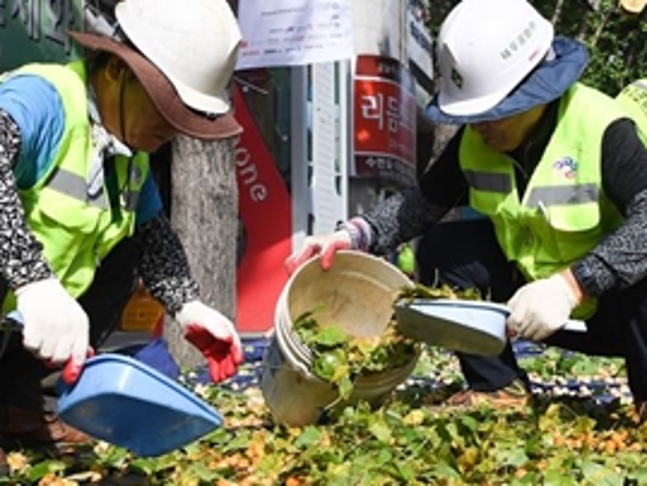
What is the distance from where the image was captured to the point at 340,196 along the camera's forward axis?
18.2 m

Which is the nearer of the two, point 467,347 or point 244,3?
point 467,347

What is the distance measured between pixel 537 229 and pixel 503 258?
39 centimetres

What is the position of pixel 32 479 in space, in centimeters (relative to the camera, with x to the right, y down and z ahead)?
(-74, 60, 303)

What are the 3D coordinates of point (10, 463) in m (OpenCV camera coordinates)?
(-0.84, 0.59, 3.21)

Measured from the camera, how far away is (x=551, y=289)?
3224 millimetres

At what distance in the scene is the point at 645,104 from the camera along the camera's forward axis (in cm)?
681

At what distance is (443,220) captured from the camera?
14.1 ft

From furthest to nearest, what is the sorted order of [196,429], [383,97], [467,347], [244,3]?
[383,97] → [244,3] → [467,347] → [196,429]

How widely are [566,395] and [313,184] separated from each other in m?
11.7

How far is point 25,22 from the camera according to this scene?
10.3 meters

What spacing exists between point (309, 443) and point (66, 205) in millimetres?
975

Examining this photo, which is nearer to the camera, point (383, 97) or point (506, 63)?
point (506, 63)

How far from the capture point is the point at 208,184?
21.3 feet

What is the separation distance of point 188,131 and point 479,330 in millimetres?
914

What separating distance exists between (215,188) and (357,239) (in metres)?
2.69

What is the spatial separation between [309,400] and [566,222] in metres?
0.97

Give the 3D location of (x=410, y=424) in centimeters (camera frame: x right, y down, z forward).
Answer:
(27, 56, 363)

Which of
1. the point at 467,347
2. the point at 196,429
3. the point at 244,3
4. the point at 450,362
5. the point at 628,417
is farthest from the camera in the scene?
the point at 244,3

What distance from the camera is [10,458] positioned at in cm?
326

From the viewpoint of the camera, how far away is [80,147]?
3.14 meters

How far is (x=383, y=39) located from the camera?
73.8 ft
